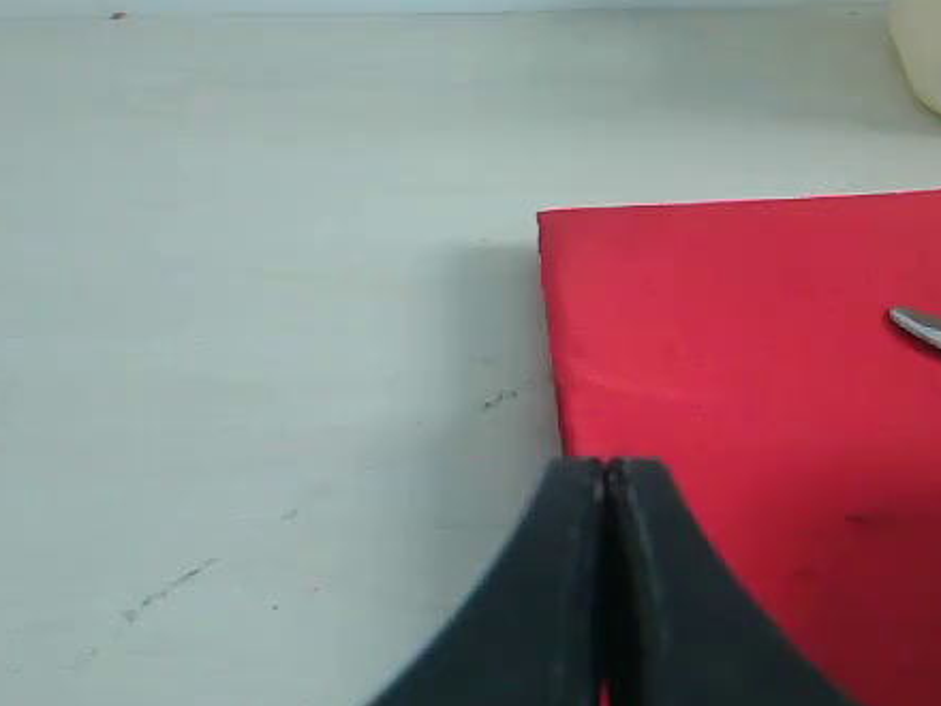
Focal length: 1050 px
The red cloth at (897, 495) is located 22 centimetres from the end effector's fingertips.
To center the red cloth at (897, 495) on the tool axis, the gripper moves 9 centimetres right and 11 centimetres down.
